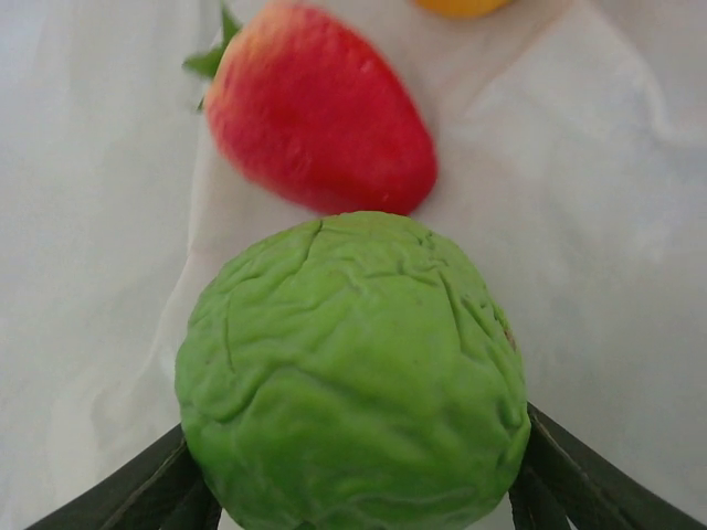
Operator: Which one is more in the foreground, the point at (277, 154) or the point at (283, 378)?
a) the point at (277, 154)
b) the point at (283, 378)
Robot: b
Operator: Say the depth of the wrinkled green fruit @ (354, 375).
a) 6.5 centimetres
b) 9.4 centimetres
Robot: a
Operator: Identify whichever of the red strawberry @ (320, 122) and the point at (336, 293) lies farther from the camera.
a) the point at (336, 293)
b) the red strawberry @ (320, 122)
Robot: b
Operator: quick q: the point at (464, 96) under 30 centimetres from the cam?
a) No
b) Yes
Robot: b
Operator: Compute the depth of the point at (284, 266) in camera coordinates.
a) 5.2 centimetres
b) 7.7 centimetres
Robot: b
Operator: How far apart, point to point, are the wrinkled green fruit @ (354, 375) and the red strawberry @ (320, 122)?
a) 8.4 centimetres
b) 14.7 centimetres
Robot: a
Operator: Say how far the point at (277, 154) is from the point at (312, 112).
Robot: 1.7 centimetres
